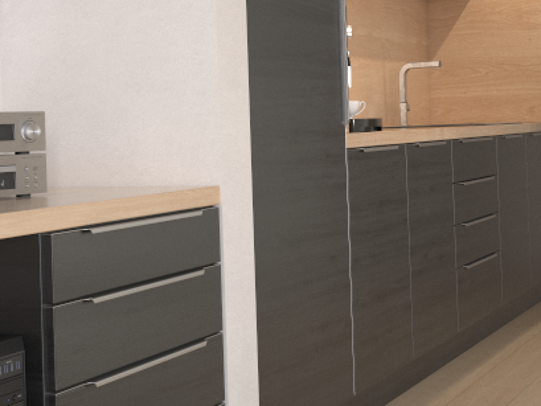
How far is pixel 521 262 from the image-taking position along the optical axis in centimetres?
511

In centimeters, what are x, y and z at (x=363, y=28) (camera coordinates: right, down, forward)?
(40, -76, 505)

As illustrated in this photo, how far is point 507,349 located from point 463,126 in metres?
0.91

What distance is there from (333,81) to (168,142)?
27.8 inches

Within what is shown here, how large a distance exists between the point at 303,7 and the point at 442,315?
1464 millimetres

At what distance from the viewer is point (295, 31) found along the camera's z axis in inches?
118

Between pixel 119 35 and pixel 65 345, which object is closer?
pixel 65 345

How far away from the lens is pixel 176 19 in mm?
2650

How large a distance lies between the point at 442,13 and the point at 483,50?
29 cm

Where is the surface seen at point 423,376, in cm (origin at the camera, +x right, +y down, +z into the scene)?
(52, 59, 405)

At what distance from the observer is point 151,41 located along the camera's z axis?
106 inches

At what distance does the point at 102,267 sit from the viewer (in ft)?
7.29

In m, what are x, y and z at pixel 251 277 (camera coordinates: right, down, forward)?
(-0.04, 0.17, 2.77)

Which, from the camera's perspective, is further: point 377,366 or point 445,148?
point 445,148

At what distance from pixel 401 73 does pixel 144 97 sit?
2.70 meters

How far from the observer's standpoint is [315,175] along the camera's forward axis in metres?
3.11

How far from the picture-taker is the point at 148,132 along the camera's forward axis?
2704mm

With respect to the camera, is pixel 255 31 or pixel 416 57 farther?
pixel 416 57

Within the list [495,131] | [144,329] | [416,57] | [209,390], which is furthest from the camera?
[416,57]

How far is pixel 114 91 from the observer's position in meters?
2.73

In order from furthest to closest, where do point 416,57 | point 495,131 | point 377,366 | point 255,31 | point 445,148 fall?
point 416,57 > point 495,131 > point 445,148 > point 377,366 > point 255,31

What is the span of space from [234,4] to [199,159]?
0.37 metres

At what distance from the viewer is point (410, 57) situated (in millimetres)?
5611
